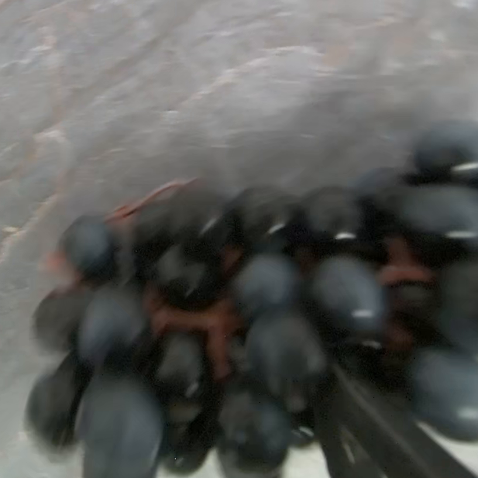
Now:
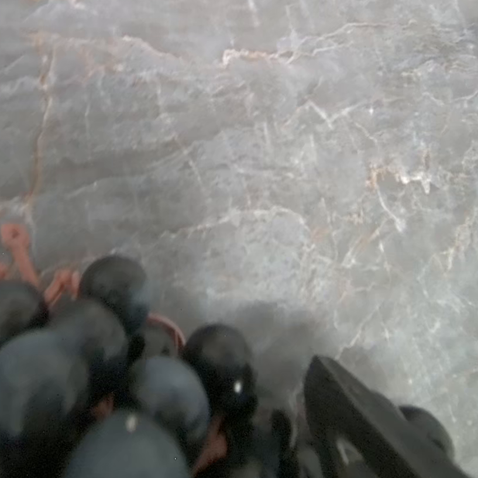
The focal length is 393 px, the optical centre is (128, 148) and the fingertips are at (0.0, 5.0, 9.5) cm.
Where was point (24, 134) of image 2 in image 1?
[43, 85]
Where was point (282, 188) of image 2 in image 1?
[277, 29]
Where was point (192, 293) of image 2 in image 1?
[204, 151]
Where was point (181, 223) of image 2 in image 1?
[177, 100]
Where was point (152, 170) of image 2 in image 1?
[141, 69]
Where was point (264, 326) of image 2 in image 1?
[288, 159]
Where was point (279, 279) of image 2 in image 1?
[296, 113]
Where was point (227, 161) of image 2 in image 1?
[208, 32]
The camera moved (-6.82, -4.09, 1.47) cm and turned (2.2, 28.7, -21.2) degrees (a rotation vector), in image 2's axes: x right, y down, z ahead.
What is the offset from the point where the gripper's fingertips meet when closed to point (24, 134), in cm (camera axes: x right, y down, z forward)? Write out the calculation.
Match in image 1: (43, 85)
Lens distortion: small
Without the rotation = (43, 85) rotated by (-2.2, -28.7, 21.2) degrees = (-166, 10)
Shift in x = -166 - 24 = -190 px
Pixels from centre = -166 - 128 = -294 px
Depth = (focal length * move right - pixels from centre * move ahead) / shift = (393 * (-6.82) - (-294) * 1.47) / (-190) = (-2680.26 - (-432.18)) / (-190) = -2248.08 / (-190) = 11.8 cm
Right of the camera = (x - centre x) * depth / focal length = (24 - 128) * 11.8 / 393 = -3.1 cm
Down from the camera = (y - centre y) * depth / focal length = (134 - 148) * 11.8 / 393 = -0.4 cm
From the fingertips = (right, down, depth) - fingertips = (-3.1, -0.4, 11.8) - (0.0, 5.0, 9.5) = (-3.1, -5.4, 2.3) cm
Between the fingers? no
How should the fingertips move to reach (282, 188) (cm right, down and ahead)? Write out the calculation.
Match in image 1: (277, 29)
Lens distortion: small
Without the rotation = (277, 29) rotated by (-2.2, -28.7, 21.2) degrees = (104, 75)
Shift in x = 104 - 282 = -178 px
Pixels from centre = 104 - 128 = -24 px
Depth = (focal length * move right - pixels from centre * move ahead) / shift = (393 * (-6.82) - (-24) * 1.47) / (-178) = (-2680.26 - (-35.28)) / (-178) = -2644.98 / (-178) = 14.9 cm
Right of the camera = (x - centre x) * depth / focal length = (282 - 128) * 14.9 / 393 = 5.8 cm
Down from the camera = (y - centre y) * depth / focal length = (188 - 148) * 14.9 / 393 = 1.5 cm
From the fingertips = (right, down, depth) - fingertips = (5.8, 1.5, 14.9) - (0.0, 5.0, 9.5) = (5.8, -3.5, 5.4) cm
Between the fingers? no
